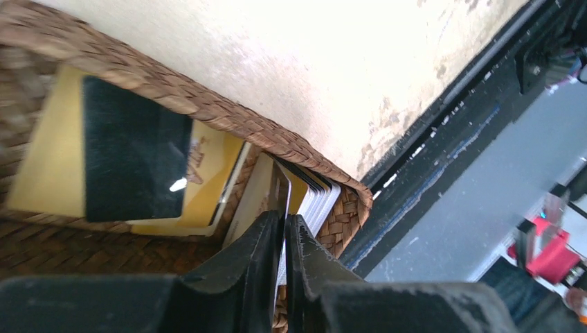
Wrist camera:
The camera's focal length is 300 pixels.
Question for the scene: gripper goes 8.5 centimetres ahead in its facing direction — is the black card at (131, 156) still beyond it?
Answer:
No
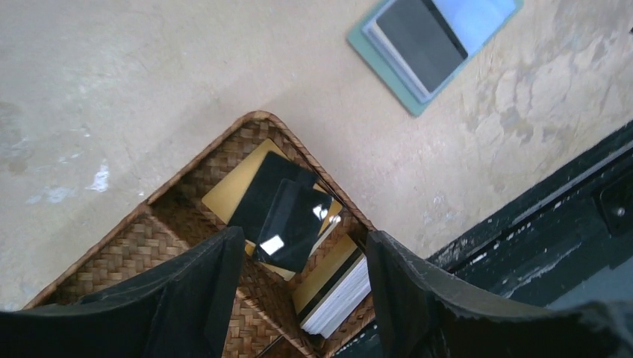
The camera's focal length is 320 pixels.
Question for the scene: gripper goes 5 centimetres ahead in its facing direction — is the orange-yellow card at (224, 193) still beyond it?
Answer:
Yes
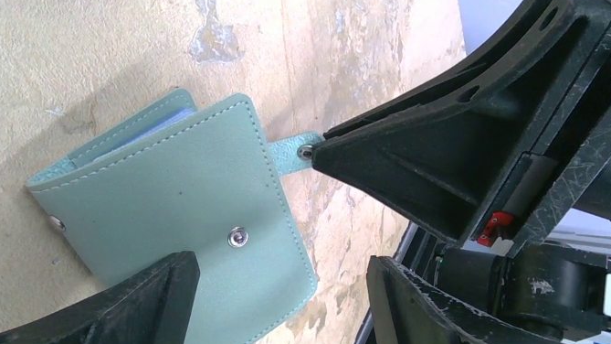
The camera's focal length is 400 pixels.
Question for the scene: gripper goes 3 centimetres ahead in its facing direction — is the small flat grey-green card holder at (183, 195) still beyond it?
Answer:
No
